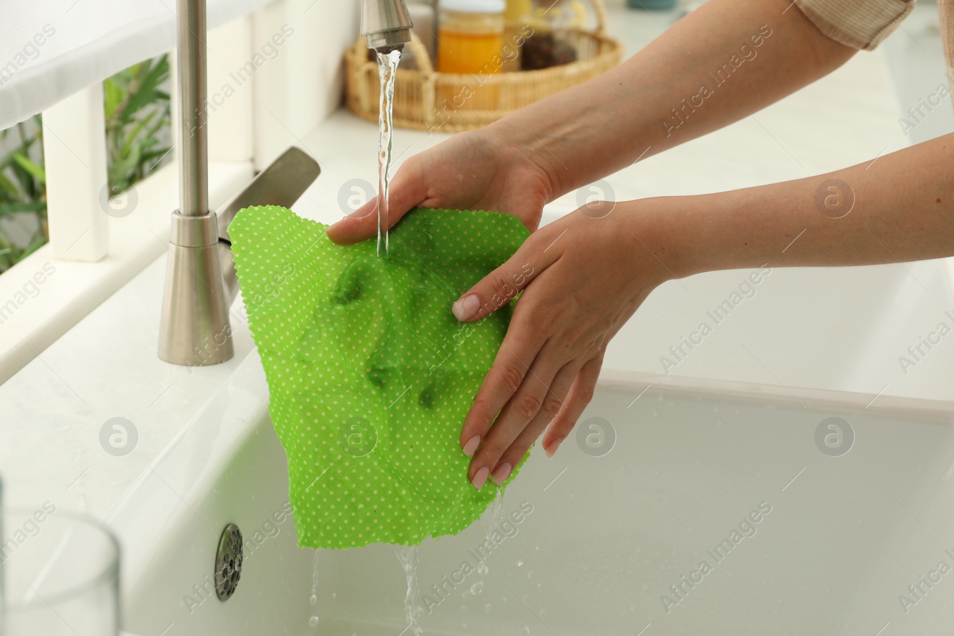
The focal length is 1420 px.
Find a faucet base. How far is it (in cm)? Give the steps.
Location: (195, 306)
Edges: (177, 213), (197, 365)
Apparent size = sqrt((197 - 177)^2 + (365 - 213)^2) = 153 px
Real size: about 10.4 cm
Distance = focal length * real size / apparent size = 1420 * 10.4 / 153 = 96.5 cm
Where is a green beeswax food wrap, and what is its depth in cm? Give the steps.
Location: (372, 366)
Edges: (366, 240), (386, 540)
Apparent size = sqrt((386 - 366)^2 + (540 - 240)^2) = 301 px
Real size: about 18.7 cm
Distance = focal length * real size / apparent size = 1420 * 18.7 / 301 = 88.2 cm
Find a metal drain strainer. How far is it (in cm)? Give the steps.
Location: (228, 562)
Edges: (224, 600), (233, 524)
Apparent size = sqrt((233 - 224)^2 + (600 - 524)^2) = 77 px
Real size: about 4.8 cm
Distance = focal length * real size / apparent size = 1420 * 4.8 / 77 = 88.5 cm
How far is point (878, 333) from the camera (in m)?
1.25
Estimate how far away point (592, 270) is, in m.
0.89
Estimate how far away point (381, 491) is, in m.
0.84
